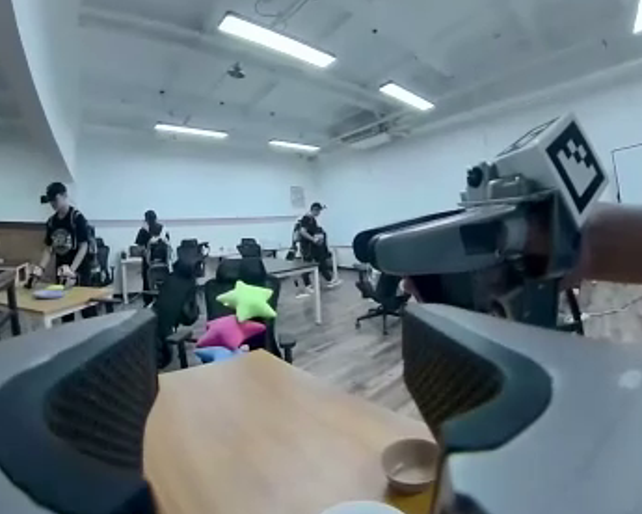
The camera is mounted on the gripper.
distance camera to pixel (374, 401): 1986 millimeters
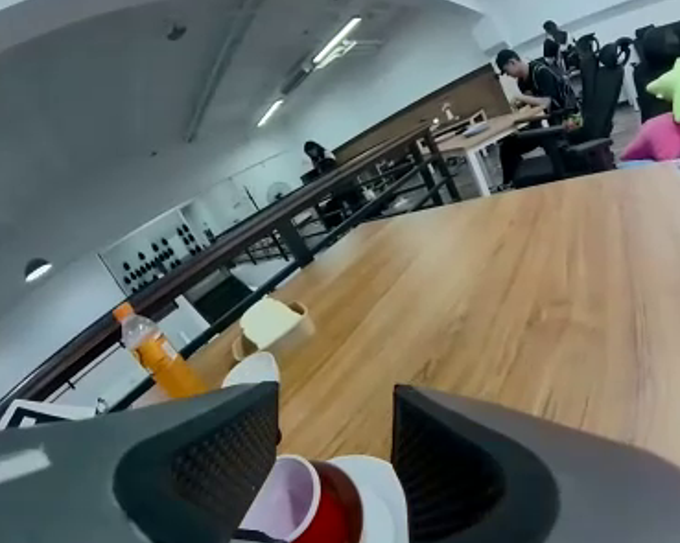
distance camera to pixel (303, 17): 3282 millimeters
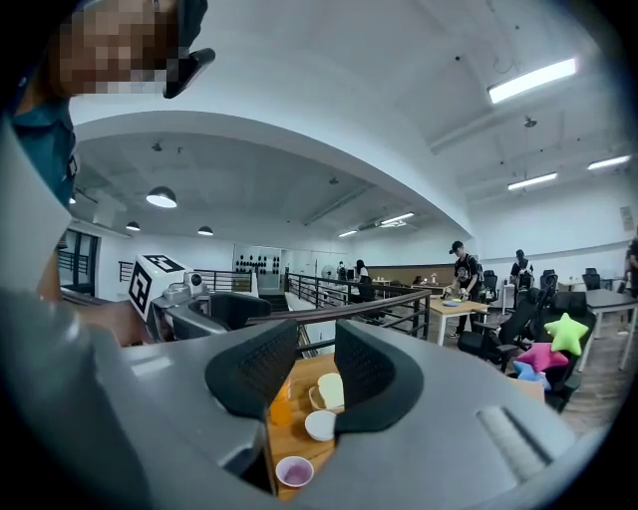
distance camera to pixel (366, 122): 1290 millimeters
